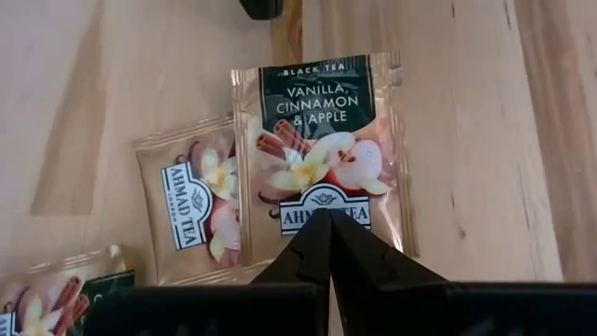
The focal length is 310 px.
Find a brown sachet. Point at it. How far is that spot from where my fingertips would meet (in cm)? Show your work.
Where the fingertips would meet: pixel (333, 219), depth ≈ 10.9 cm
Brown sachet: pixel (185, 155), depth ≈ 11.4 cm
Ahead = object depth - fingertip depth = 11.4 - 10.9 = 0.5 cm
Right of the fingertips ≈ -5.5 cm
Down from the fingertips ≈ -2.3 cm
Straight-line distance = √(ahead² + right² + down²) = √(0.5² + (-5.5)² + (-2.3)²) = 6.0 cm
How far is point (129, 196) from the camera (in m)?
0.118
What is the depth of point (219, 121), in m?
0.115
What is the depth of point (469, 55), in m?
0.111
